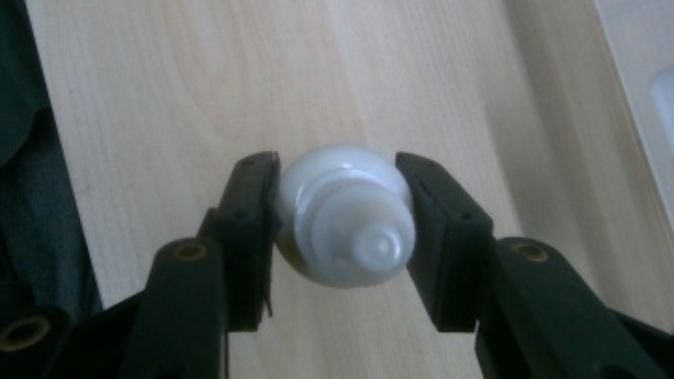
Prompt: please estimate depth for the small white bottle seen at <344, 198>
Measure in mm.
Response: ~78 mm

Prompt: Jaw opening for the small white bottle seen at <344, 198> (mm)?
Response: ~27 mm

